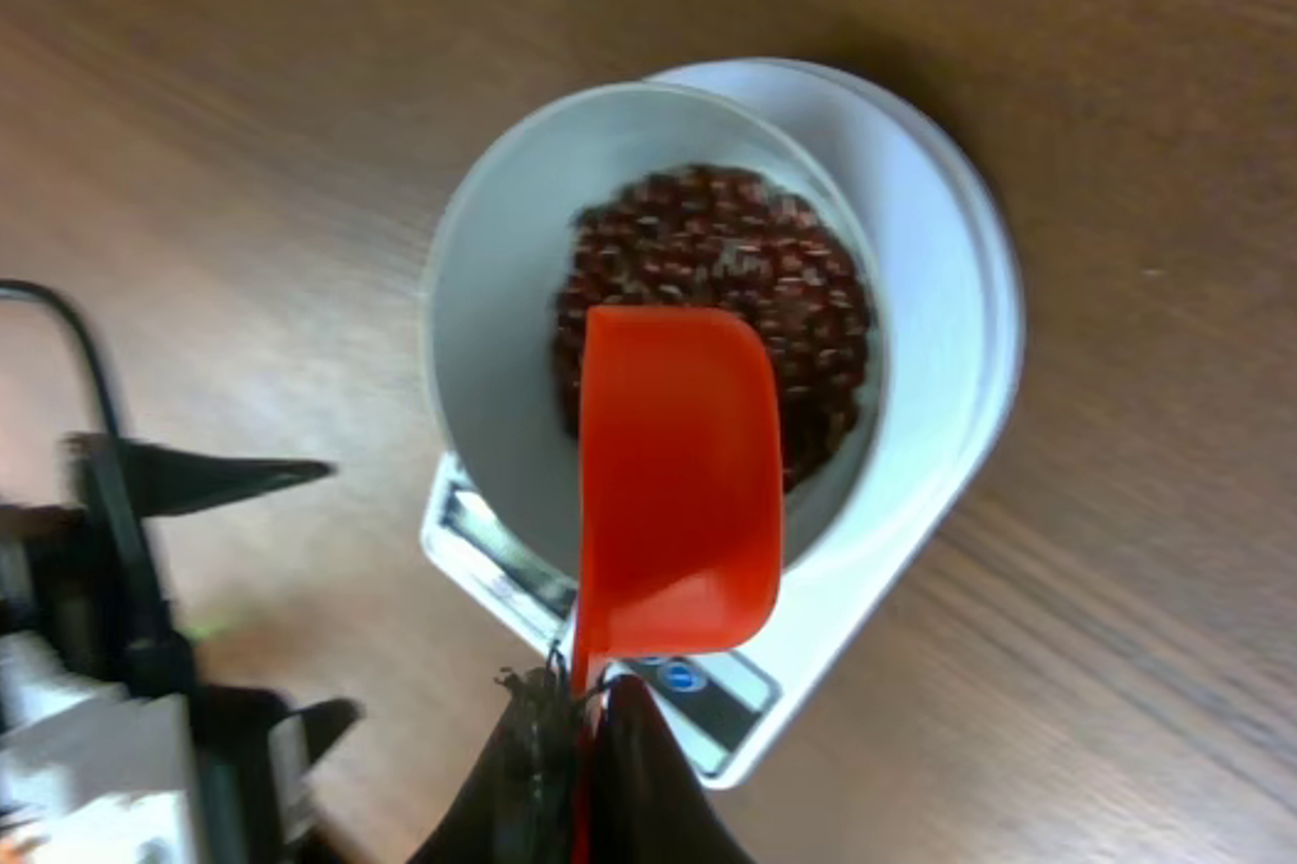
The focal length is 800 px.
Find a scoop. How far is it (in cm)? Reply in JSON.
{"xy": [682, 456], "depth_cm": 9.0}
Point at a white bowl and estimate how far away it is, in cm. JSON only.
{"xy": [628, 129], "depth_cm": 19.2}
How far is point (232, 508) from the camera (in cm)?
41.8
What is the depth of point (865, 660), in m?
0.26
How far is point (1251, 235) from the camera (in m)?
0.19
